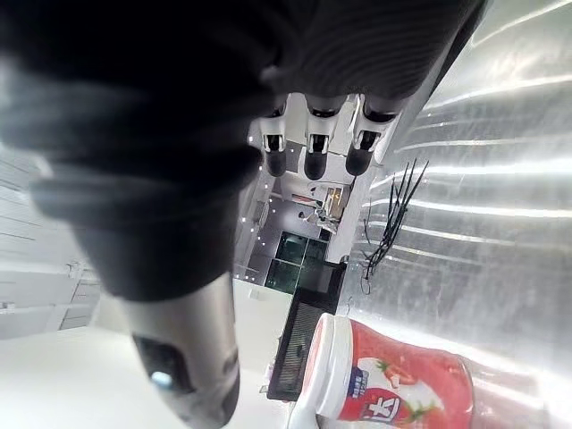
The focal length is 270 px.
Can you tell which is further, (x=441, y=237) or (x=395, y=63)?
(x=441, y=237)

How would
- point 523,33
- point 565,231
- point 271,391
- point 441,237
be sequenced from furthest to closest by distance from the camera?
point 271,391 > point 441,237 > point 523,33 > point 565,231

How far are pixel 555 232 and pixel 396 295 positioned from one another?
0.203m

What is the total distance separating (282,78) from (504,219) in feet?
0.635

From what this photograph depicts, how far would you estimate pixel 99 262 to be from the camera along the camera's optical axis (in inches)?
2.28

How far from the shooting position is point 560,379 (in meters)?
0.121

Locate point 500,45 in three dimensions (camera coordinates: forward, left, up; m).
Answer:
(0.218, -0.182, 0.147)

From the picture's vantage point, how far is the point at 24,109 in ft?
0.148

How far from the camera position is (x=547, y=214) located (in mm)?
149

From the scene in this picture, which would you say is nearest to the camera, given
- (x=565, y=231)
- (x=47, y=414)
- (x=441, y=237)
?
(x=565, y=231)

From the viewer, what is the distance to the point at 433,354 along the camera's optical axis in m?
0.154

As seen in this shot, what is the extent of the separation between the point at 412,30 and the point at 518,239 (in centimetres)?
16.5

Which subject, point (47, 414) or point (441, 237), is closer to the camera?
point (441, 237)

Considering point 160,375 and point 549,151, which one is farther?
point 549,151

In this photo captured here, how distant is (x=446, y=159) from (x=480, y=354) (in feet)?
0.622

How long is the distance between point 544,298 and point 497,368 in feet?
0.169

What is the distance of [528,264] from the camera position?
0.155m

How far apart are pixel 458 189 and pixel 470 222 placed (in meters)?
0.043

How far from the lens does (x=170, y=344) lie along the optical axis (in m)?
0.062

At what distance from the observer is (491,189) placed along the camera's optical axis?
0.663 ft

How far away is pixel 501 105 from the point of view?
8.11 inches

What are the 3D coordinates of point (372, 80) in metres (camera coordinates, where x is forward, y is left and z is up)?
(0.078, -0.027, 0.042)

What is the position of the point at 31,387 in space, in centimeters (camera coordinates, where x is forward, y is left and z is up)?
(152.5, 141.7, -93.7)
